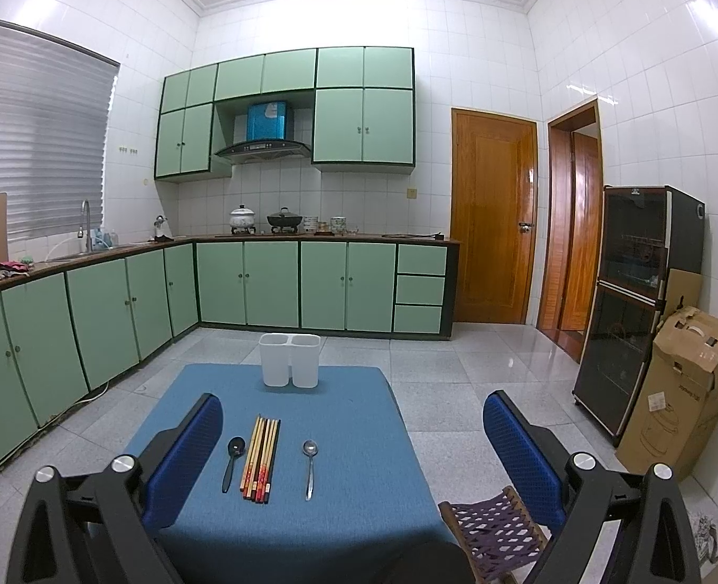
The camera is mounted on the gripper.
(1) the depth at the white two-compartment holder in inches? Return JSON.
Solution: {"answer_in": 30.6}
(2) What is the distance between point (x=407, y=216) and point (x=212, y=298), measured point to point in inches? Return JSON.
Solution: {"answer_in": 72.8}
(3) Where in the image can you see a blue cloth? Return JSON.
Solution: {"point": [342, 417]}
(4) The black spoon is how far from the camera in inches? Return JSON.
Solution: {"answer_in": 21.0}
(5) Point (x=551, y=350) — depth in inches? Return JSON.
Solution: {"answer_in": 92.0}
